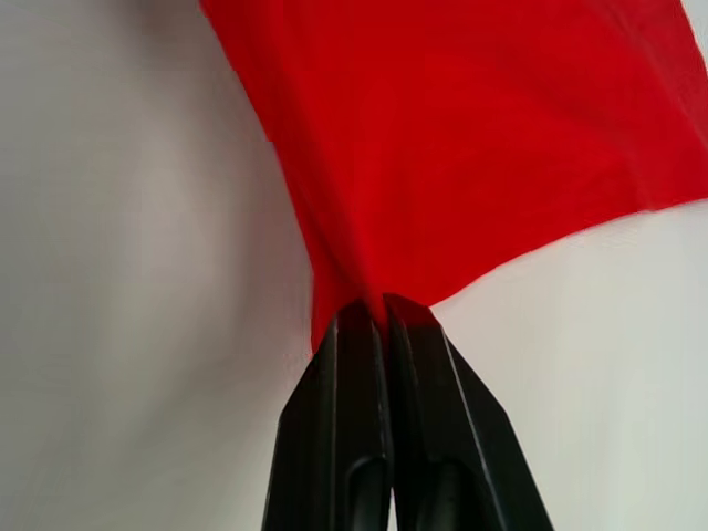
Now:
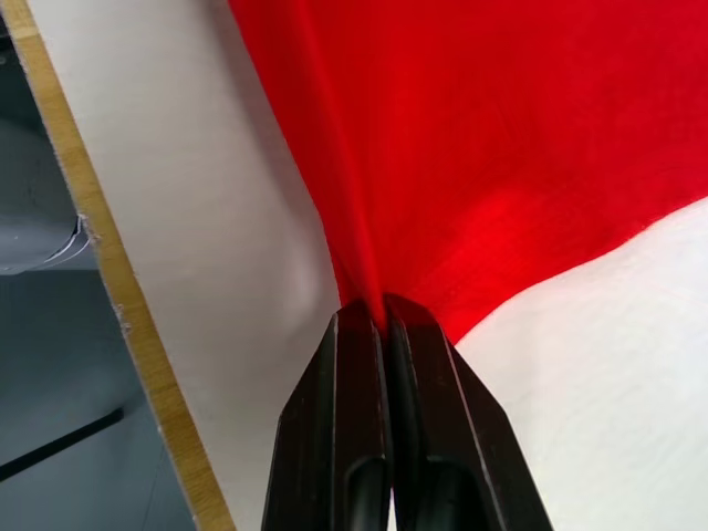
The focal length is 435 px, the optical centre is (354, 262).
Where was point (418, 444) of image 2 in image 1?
on the gripper
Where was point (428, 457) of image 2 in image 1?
on the gripper
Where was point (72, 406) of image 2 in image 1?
out of view
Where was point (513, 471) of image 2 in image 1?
on the gripper
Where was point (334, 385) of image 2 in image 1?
on the gripper
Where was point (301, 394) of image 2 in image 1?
on the gripper
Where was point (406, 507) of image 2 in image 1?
on the gripper
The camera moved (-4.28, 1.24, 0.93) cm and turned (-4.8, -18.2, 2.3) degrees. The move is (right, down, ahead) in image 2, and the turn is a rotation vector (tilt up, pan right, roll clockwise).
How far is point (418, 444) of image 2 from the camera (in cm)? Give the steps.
In image 1: it moves with the camera, so can't triangulate
Depth ≈ 6.0 cm
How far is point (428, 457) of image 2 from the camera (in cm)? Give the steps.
In image 1: it moves with the camera, so can't triangulate
Depth ≈ 5.7 cm
